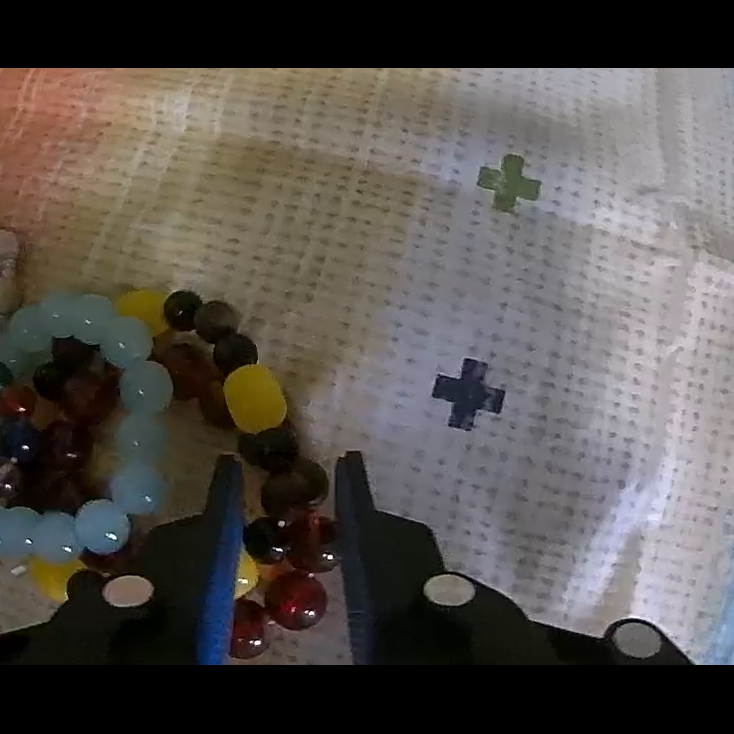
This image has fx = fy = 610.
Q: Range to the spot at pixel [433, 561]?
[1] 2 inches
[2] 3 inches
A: 2
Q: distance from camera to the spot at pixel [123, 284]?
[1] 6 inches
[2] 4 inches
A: 1
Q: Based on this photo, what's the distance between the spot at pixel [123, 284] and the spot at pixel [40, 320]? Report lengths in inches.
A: 1 inch
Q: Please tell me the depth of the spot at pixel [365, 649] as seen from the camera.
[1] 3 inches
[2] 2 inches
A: 1
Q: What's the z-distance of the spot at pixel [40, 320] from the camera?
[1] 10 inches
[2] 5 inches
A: 2
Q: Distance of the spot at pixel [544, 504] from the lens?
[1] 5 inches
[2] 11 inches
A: 1
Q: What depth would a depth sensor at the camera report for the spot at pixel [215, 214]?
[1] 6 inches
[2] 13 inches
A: 1
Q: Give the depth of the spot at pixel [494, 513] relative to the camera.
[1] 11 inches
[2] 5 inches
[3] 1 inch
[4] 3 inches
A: 2
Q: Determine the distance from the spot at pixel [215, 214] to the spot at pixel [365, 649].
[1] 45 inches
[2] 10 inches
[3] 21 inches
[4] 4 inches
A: 4
